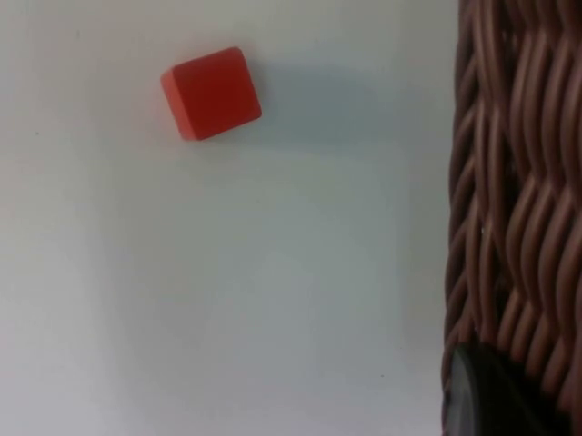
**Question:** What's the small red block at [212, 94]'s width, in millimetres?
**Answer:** 36 mm

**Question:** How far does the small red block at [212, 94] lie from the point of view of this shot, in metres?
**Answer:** 0.218 m

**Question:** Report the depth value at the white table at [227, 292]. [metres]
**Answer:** 0.262 m

